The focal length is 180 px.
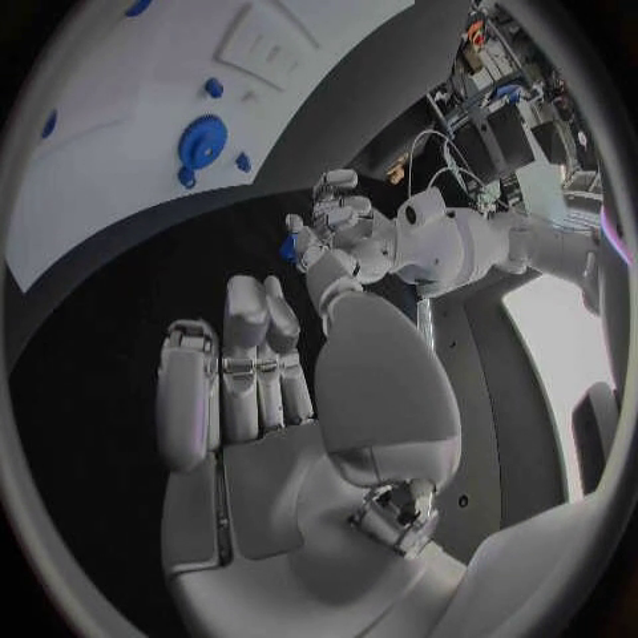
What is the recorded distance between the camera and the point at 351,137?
438 millimetres

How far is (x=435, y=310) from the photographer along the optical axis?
2.244m

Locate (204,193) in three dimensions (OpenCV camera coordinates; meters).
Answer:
(-0.187, -0.170, 0.244)

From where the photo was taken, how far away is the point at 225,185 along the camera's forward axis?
0.261 m

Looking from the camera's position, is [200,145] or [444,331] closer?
[200,145]

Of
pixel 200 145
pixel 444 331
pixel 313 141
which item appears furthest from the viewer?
pixel 444 331

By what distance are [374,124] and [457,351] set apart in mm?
2094

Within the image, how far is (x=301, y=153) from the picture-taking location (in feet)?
1.191

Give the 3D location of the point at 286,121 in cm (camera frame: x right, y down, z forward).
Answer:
(-4.7, -26.8, 23.3)

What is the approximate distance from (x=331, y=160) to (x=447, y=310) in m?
2.339

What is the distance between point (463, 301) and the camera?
5.996 ft

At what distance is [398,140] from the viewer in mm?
952

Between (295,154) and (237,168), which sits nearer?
(237,168)

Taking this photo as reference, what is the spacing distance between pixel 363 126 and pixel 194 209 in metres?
0.499

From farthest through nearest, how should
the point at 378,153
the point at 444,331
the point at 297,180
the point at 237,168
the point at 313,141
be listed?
the point at 444,331, the point at 378,153, the point at 297,180, the point at 313,141, the point at 237,168

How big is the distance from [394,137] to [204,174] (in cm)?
134.7

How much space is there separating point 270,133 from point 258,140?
24 millimetres

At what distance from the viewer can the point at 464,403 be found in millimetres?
1401

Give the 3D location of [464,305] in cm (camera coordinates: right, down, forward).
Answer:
(188.7, -13.9, 179.2)

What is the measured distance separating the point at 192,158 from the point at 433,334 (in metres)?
2.666

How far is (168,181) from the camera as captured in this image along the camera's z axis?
158mm

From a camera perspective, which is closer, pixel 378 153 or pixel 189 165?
pixel 189 165

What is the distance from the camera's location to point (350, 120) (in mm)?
347
